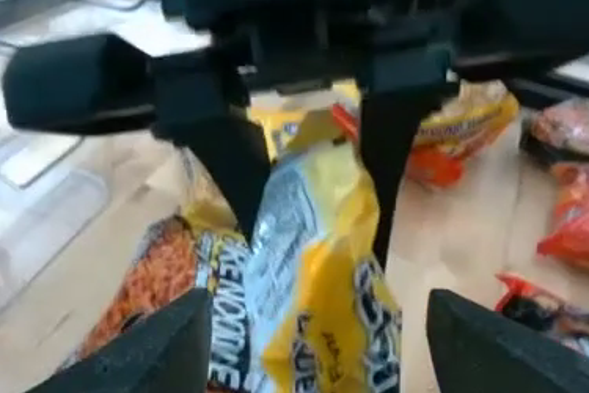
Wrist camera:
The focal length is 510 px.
Query: In a horizontally flipped copy of this photo, which side would the yellow Maruchan noodle packet at pixel (321,305) be on compared with the dark Maruchan packet at pixel (572,132), left or right?
A) left B) right
Result: B
Query: Scanning the picture left to right like English text, which would you reach first, the yellow Maruchan noodle packet at pixel (321,305) or the dark Maruchan packet at pixel (572,132)?
A) the yellow Maruchan noodle packet B) the dark Maruchan packet
Result: A
Query: If someone viewed this photo upside down, would the dark Maruchan packet at pixel (572,132) look higher than the yellow Maruchan noodle packet at pixel (321,305) to them?
A) no B) yes
Result: A
Query: Towing the yellow Maruchan noodle packet at pixel (321,305) and the dark Maruchan packet at pixel (572,132) away from the lens together, is the dark Maruchan packet at pixel (572,132) the trailing one?
A) no B) yes
Result: A
Query: Once the picture is rotated 180 degrees, which would have the larger top-origin y pixel value, the yellow Maruchan noodle packet at pixel (321,305) or the dark Maruchan packet at pixel (572,132)?
A) the yellow Maruchan noodle packet B) the dark Maruchan packet
Result: B
